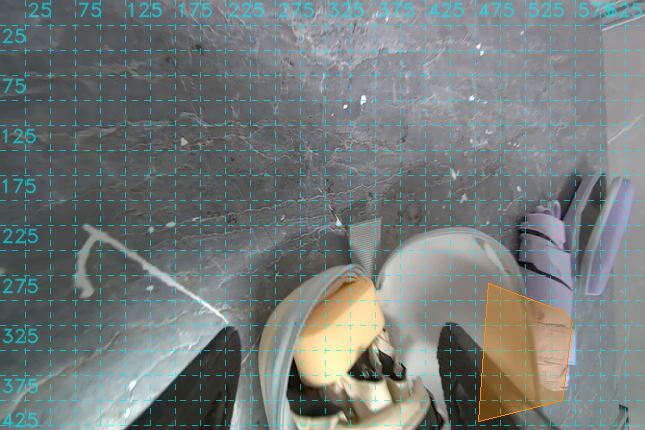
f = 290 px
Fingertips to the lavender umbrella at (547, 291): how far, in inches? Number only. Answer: 11.2
